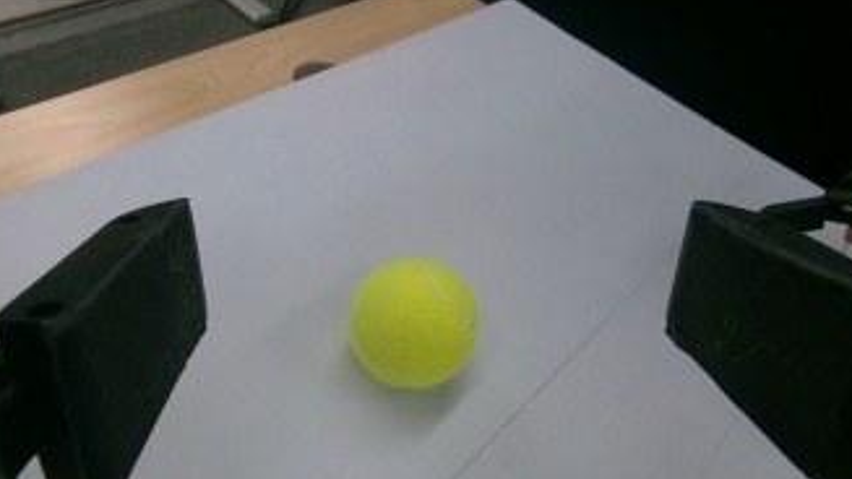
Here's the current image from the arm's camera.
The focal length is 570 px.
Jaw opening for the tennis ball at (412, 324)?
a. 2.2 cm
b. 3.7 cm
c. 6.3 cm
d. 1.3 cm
c. 6.3 cm
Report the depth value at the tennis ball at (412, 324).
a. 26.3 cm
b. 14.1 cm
a. 26.3 cm
